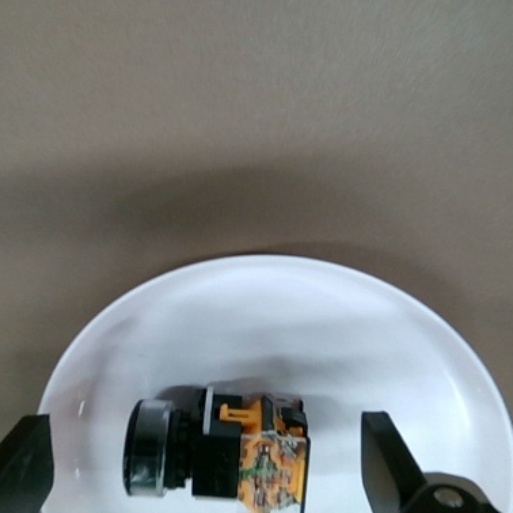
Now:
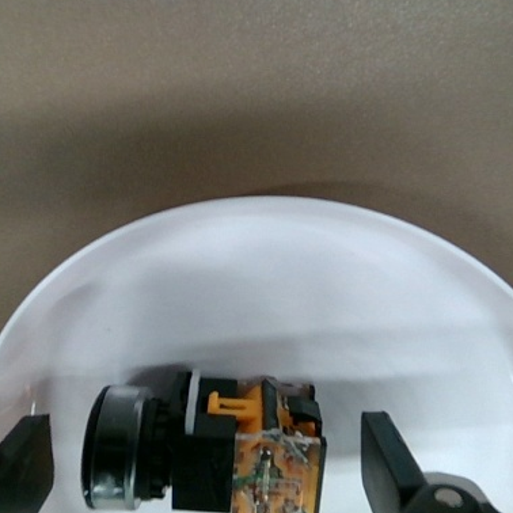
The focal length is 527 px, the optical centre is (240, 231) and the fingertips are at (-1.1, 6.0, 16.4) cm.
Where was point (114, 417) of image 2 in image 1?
[147, 423]
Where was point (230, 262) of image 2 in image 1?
[237, 304]
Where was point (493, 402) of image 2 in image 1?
[440, 414]
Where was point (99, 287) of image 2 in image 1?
[135, 322]
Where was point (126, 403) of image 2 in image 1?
[157, 413]
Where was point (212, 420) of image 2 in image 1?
[223, 424]
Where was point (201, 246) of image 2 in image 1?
[215, 291]
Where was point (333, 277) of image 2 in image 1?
[316, 316]
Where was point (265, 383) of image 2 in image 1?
[264, 398]
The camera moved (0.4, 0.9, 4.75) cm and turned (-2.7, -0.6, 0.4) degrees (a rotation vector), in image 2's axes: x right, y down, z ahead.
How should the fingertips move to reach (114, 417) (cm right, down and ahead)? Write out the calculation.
Match in image 1: (147, 423)
Lens distortion: small
Without the rotation = (147, 423) rotated by (2.7, 0.6, -0.4) degrees = (155, 396)
Parallax in x = 155 − 114 = 41 px
Pixels from centre = 155 − 240 = -85 px
Depth = (focal length × move right − pixels from centre × move ahead) / parallax = (527 × 0.4 − (-85) × 4.75) / 41 = (210.8 − (-403.75)) / 41 = 614.55 / 41 = 15.0 cm
Right of the camera = (x − centre x) × depth / focal length = (114 − 240) × 15.0 / 527 = -3.6 cm
Down from the camera = (y − centre y) × depth / focal length = (417 − 231) × 15.0 / 527 = 5.3 cm
From the fingertips = (right, down, depth) − fingertips = (-3.6, 5.3, 15.0) − (-1.1, 6.0, 16.4) = (-2.5, -0.7, -1.4) cm
Between the fingers? maybe
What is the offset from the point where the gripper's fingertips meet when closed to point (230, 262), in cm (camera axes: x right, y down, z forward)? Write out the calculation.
Match in image 1: (237, 304)
Lens distortion: small
Without the rotation = (237, 304) rotated by (2.7, 0.6, -0.4) degrees = (243, 279)
Parallax in y = 279 − 262 = 17 px
Pixels from centre = 279 − 231 = 48 px
Depth = (focal length × move down − pixels from centre × move ahead) / parallax = (527 × 0.9 − 48 × 4.75) / 17 = (474.3 − 228) / 17 = 246.3 / 17 = 14.5 cm
Right of the camera = (x − centre x) × depth / focal length = (230 − 240) × 14.5 / 527 = -0.3 cm
Down from the camera = (y − centre y) × depth / focal length = (262 − 231) × 14.5 / 527 = 0.9 cm
From the fingertips = (right, down, depth) − fingertips = (-0.3, 0.9, 14.5) − (-1.1, 6.0, 16.4) = (0.8, -5.1, -1.9) cm
Between the fingers? no
